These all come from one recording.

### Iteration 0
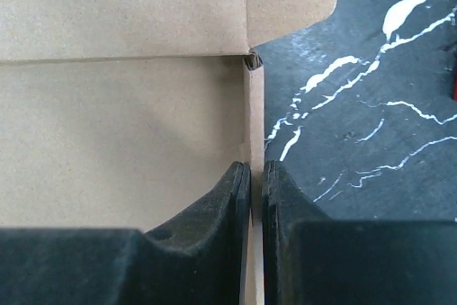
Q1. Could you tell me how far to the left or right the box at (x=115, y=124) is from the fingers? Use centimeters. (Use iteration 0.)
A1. 5.5 cm left


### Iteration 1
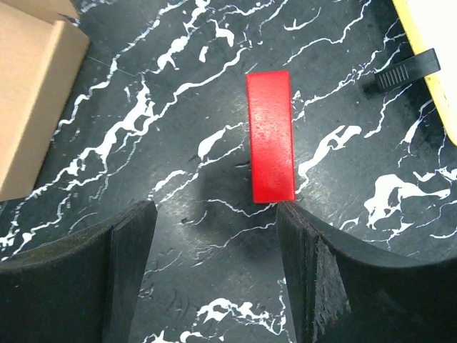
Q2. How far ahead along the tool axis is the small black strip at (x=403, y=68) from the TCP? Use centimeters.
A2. 6.4 cm

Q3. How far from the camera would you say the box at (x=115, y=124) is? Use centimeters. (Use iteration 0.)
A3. 13.8 cm


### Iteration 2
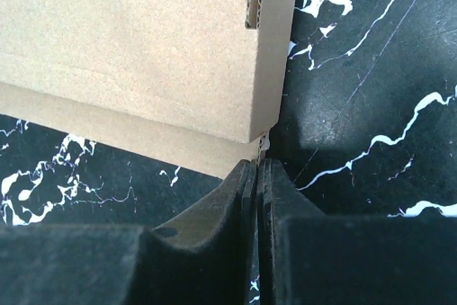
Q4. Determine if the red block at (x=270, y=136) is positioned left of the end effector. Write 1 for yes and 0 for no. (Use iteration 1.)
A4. 0

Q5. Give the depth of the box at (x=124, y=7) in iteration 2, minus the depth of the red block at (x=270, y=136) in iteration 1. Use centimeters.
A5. -5.5 cm

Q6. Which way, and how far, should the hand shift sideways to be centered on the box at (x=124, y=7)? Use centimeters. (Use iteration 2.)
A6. 4.8 cm left

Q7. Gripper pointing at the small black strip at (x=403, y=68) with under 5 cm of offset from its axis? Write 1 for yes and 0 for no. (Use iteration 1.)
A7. 0

